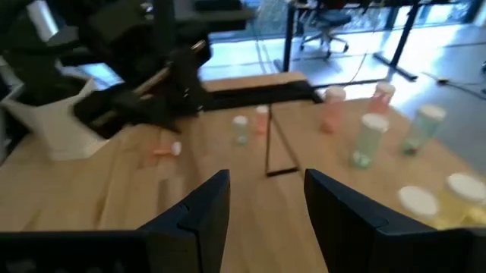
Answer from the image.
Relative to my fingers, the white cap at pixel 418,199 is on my right.
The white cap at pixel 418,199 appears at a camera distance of 18.0 cm.
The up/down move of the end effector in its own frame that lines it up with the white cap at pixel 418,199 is 5.2 cm down.
